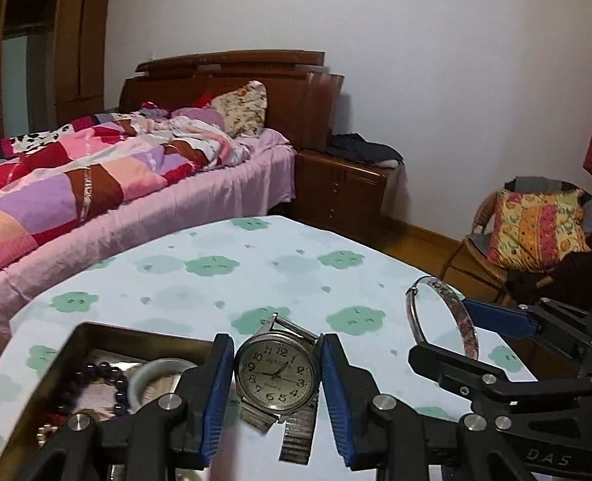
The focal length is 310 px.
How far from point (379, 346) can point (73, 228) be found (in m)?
0.857

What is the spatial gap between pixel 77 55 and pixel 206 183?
9.081 feet

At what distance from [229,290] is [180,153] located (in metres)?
1.046

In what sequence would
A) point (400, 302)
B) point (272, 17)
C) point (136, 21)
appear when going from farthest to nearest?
point (136, 21) > point (272, 17) > point (400, 302)

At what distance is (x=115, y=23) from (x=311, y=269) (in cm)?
362.5

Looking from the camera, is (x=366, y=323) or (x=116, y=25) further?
(x=116, y=25)

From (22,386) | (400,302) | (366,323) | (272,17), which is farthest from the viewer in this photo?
(272,17)

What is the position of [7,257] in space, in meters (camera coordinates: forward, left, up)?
(0.535, 0.732, -0.027)

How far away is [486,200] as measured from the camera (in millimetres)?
1127

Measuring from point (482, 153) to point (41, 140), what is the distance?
271.8 cm

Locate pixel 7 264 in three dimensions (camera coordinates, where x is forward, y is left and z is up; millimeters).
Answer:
(534, 732, -45)

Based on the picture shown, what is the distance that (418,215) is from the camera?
1.889 metres

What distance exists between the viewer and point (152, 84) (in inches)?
85.63

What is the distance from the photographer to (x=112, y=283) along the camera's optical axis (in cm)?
34.4

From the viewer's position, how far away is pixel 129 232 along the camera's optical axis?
0.860m

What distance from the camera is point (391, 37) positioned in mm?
1520

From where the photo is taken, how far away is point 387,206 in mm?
1720

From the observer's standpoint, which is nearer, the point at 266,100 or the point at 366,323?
the point at 366,323

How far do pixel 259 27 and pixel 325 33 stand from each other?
0.498m

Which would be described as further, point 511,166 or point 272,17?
point 272,17

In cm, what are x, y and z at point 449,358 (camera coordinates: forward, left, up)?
(13.2, -7.7, -5.6)

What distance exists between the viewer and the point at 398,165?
1646mm

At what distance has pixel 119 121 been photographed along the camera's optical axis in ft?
4.276
